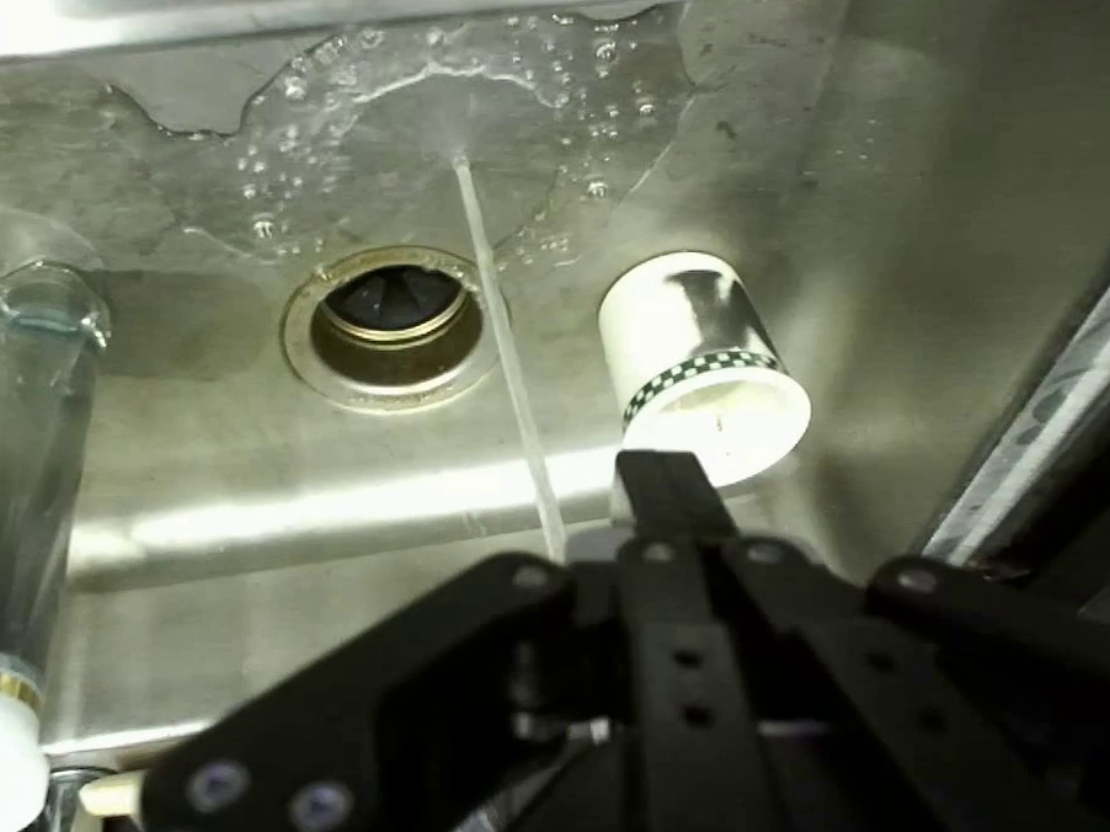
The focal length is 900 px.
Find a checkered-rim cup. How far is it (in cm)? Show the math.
Position in the image: (698, 331)
Edge pixels: (629, 270), (749, 479)
Span in pixels = √((749 − 629)² + (479 − 270)²) = 241 px
True span ≈ 11.3 cm
Depth = focal length × true span / span in pixels = 900 × 11.3 / 241 = 42.2 cm
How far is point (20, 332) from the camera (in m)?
0.36
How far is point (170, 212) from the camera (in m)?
0.36
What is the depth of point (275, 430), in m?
0.47
